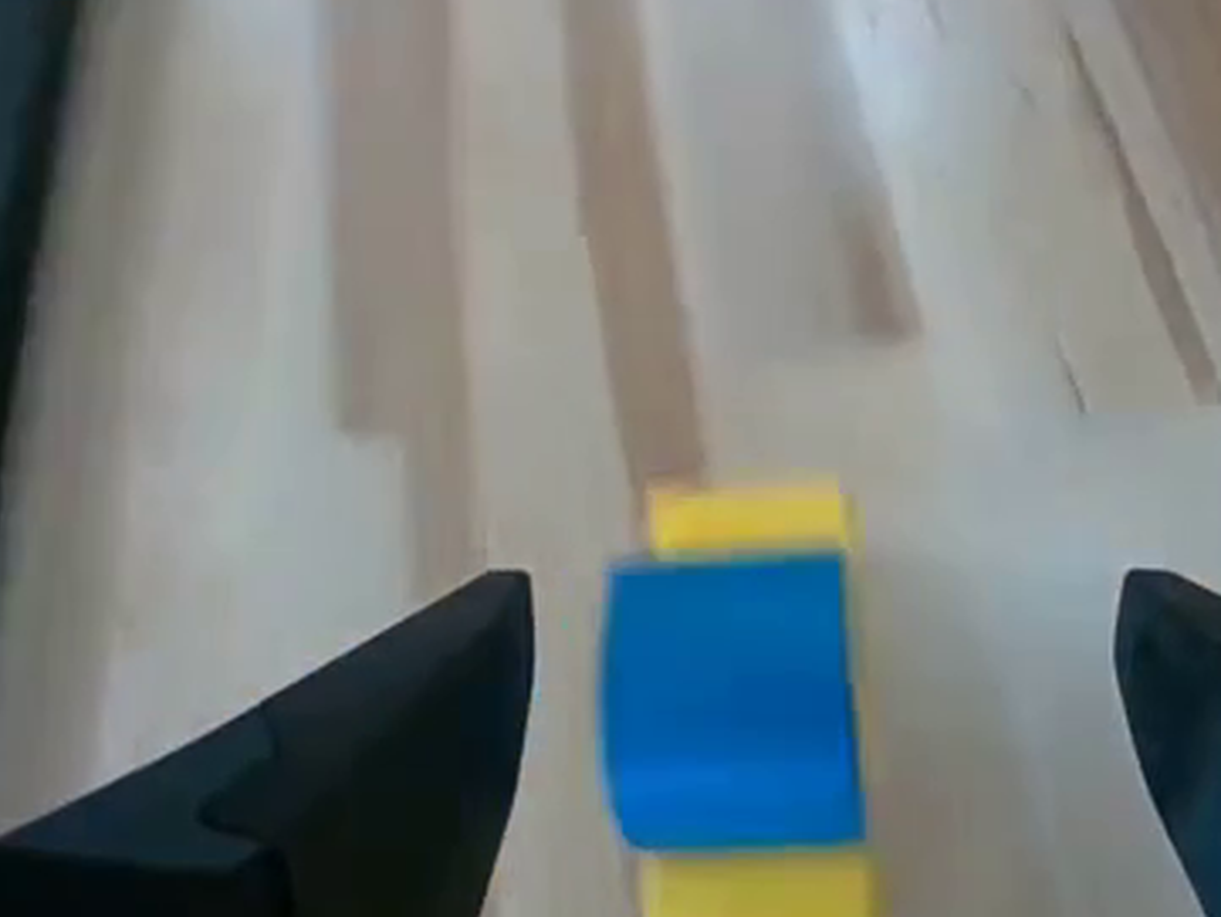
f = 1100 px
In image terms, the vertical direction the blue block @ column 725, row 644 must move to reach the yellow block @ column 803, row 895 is down.
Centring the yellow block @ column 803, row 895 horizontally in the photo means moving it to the left.
